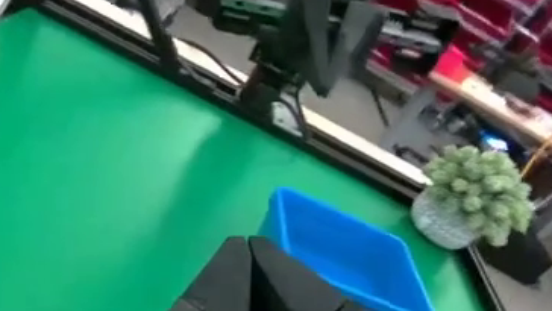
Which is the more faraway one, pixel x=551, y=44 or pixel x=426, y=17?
pixel x=551, y=44
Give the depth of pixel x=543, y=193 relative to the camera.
around 392.1 centimeters
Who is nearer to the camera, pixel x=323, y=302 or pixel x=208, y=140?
pixel x=323, y=302
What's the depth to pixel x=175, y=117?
around 62.4 centimeters
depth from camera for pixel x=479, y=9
around 431.4 centimeters
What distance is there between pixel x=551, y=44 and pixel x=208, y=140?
around 457.7 centimeters
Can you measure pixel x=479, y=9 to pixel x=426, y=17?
around 434.0 centimeters
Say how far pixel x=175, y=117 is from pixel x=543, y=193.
around 390.1 centimeters
